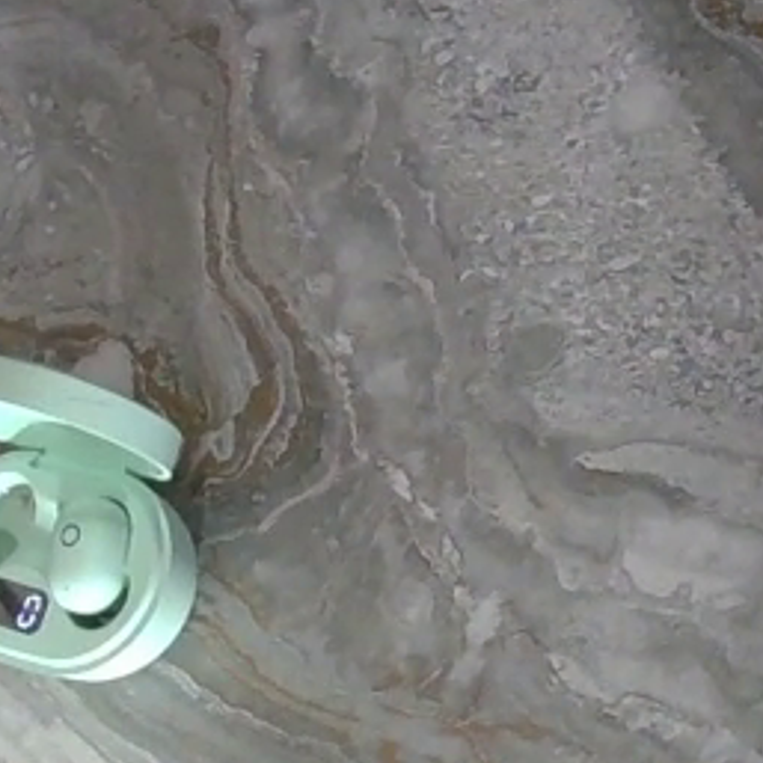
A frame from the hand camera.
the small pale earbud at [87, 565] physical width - 0.013m
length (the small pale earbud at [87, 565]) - 0.021m
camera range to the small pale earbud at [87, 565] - 0.209m
